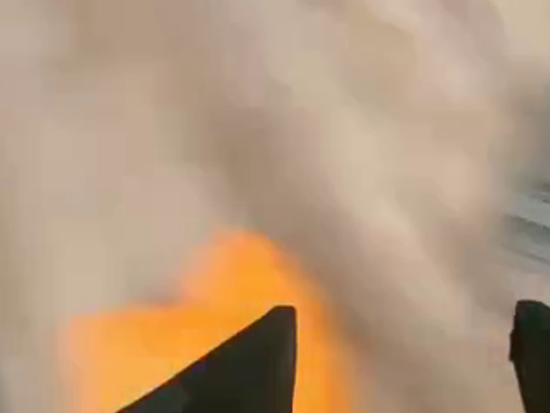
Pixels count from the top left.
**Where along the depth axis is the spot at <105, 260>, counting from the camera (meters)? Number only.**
0.360

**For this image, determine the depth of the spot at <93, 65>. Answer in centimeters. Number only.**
39.9

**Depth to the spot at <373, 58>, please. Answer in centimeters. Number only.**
33.8

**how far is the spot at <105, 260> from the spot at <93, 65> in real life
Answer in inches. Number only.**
5.3

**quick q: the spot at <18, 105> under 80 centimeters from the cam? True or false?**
true

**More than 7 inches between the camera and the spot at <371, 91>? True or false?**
true

